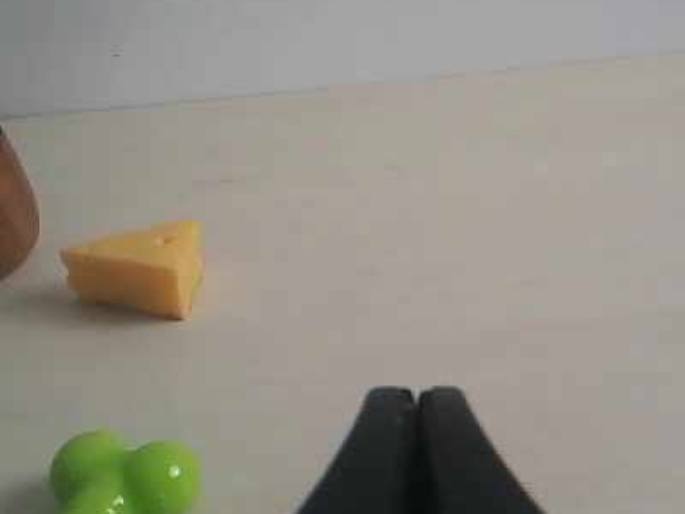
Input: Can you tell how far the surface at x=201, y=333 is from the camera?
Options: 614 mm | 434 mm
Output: 434 mm
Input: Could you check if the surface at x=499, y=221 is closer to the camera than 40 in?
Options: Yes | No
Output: Yes
